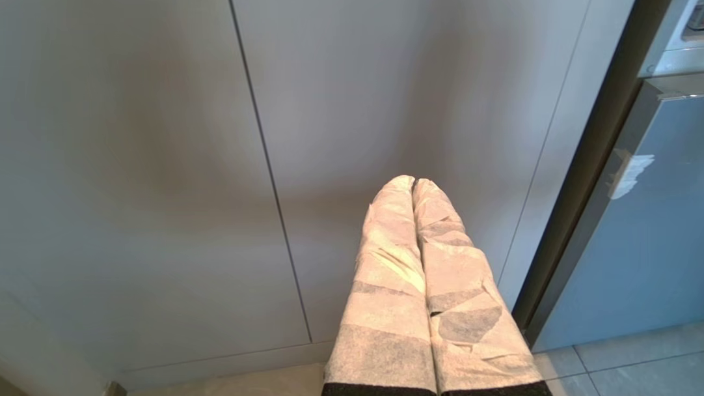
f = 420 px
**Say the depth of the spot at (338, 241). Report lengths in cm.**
The camera is 81 centimetres from the spot at (338, 241).

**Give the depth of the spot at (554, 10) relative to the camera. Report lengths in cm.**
Looks like 56 centimetres.

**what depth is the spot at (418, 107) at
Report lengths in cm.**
The depth is 63 centimetres.

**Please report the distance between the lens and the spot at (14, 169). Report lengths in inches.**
Maybe 24 inches.

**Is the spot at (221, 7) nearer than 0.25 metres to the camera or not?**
no

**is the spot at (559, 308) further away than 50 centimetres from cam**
yes

